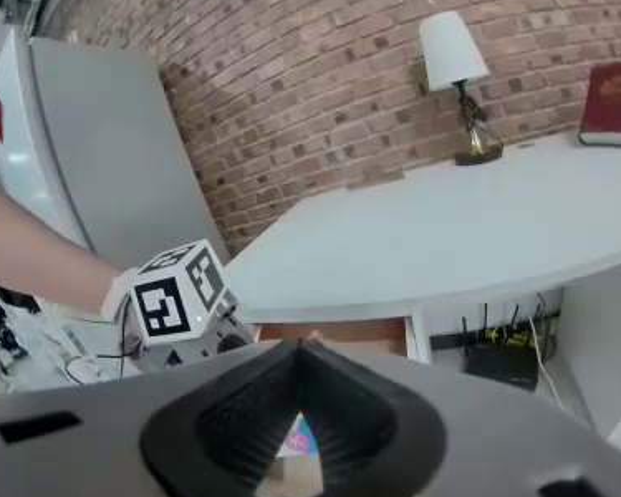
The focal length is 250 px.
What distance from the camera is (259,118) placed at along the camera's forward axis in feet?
2.605

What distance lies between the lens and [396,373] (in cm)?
7.9

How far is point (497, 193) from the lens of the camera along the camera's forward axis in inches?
14.59

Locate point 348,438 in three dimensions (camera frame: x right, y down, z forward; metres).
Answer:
(0.014, 0.068, 0.079)

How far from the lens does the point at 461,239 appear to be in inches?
11.92

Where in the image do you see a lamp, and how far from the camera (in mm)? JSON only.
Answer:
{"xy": [452, 72], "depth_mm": 445}

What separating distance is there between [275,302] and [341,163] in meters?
0.601

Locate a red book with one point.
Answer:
(620,103)

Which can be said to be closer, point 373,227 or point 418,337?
point 418,337

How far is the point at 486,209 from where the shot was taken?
34.2cm

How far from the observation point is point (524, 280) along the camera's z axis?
20.5 cm

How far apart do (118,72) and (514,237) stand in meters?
1.091

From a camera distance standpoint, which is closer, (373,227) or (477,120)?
(373,227)

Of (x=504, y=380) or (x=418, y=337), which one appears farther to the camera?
(x=504, y=380)

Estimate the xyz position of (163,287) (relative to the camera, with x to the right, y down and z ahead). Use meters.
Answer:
(-0.128, 0.037, 0.200)

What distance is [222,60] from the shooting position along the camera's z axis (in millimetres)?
720

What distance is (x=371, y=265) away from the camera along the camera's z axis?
0.331 m

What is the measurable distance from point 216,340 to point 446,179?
1.850ft

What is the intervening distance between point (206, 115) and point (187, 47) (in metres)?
0.291
